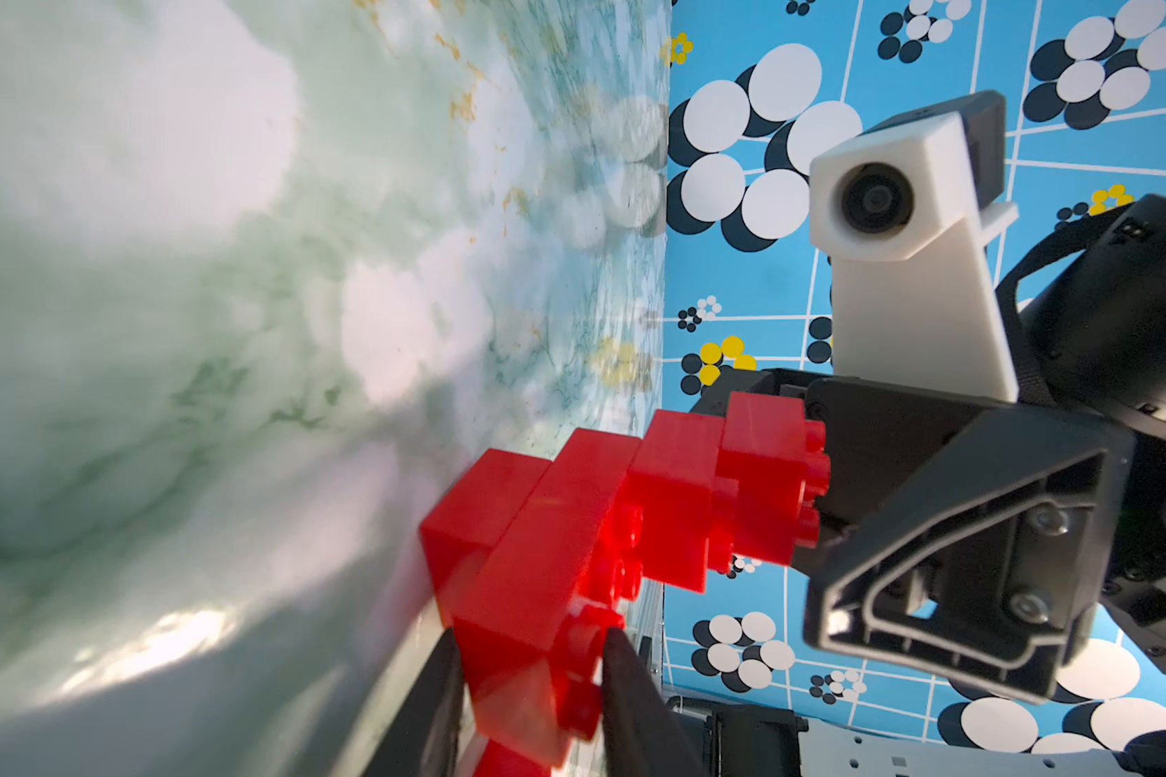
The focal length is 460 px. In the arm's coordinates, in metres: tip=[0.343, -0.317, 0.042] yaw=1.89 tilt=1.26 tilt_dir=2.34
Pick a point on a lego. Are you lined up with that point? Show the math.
Lego: pixel (556, 546)
Going straight down, the gripper lands at: (412, 630)
Gap right in the picture ≈ 0.003 m
Gap up in the picture ≈ 0.021 m
Picture right, in the arm's axes = (cos(yaw), sin(yaw)) = (cos(1.89), sin(1.89)) = (-0.314, 0.949)
Picture up, in the arm's axes = (-sin(yaw), cos(yaw)) = (-0.949, -0.314)
Move = gap right × picture right + gap up × picture up = 0.003 × (-0.314, 0.949) + 0.021 × (-0.949, -0.314) = (-0.021, -0.004) m
New position = tip + move = (0.343, -0.317) + (-0.021, -0.004) = (0.322, -0.321) m
Length of the move = √((-0.021)² + (-0.004)²) = 0.021 m
Lined up (within 0.02 m)? 0.021 ≥ 0.02, so no
